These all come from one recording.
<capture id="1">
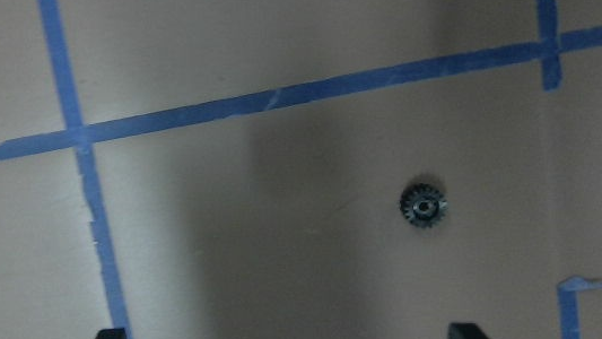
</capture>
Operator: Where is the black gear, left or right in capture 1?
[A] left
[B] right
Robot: [B]
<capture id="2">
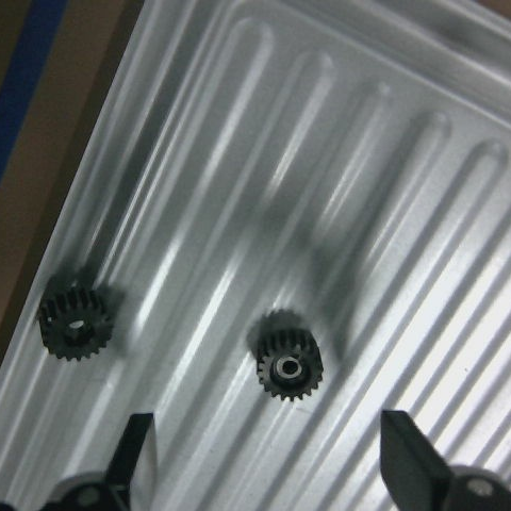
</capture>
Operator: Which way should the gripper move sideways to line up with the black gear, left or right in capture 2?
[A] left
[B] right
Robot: [A]
